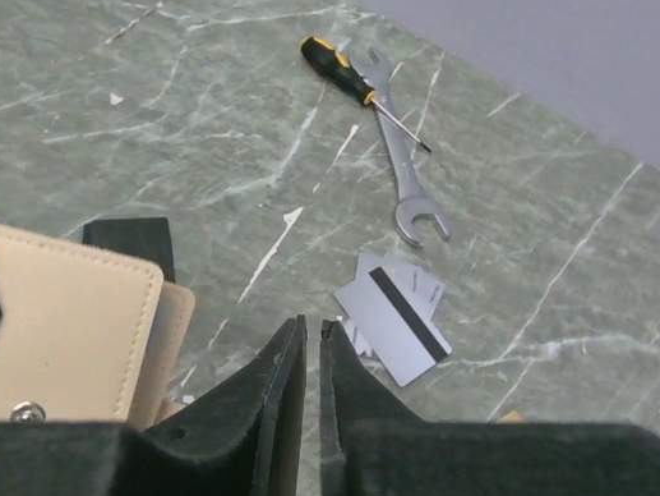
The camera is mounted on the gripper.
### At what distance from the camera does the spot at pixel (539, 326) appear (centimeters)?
around 45.2 cm

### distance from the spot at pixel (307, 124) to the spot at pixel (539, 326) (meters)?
around 0.264 m

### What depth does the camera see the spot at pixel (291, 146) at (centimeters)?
around 48.4 cm

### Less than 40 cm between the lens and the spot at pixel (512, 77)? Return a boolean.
false

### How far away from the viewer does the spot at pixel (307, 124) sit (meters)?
around 0.499 m

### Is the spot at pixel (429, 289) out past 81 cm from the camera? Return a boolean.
false

